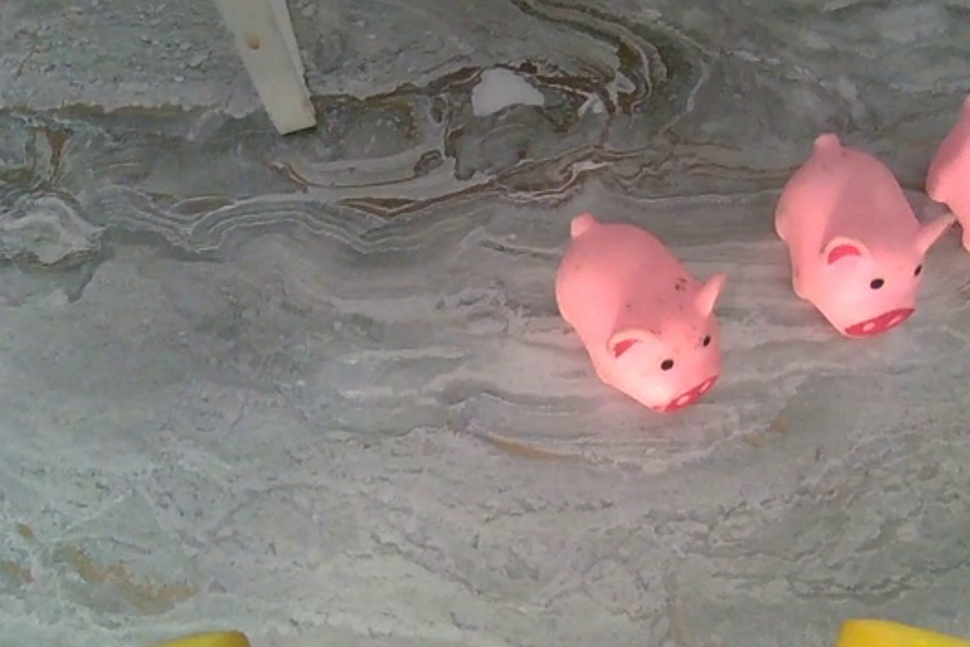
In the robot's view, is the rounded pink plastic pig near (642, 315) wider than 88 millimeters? nope
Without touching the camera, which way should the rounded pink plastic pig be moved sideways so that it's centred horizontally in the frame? left
